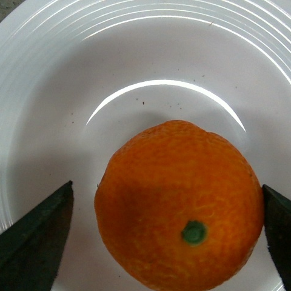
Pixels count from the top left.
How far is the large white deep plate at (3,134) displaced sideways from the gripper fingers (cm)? left: 7.6 centimeters
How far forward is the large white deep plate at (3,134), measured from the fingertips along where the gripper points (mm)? approx. 24 millimeters
